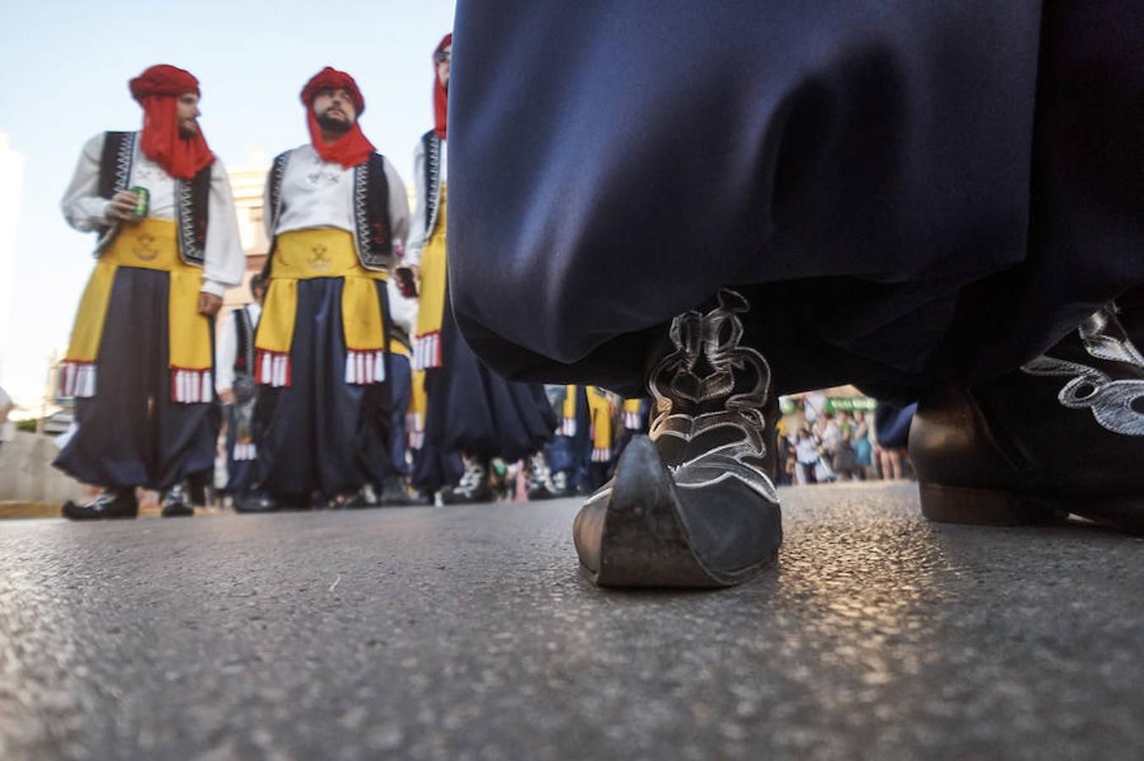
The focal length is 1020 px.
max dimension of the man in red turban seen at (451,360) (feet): 6.1
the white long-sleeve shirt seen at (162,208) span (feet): 2.3
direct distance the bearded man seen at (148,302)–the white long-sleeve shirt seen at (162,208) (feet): 1.2
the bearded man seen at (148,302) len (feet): 5.4
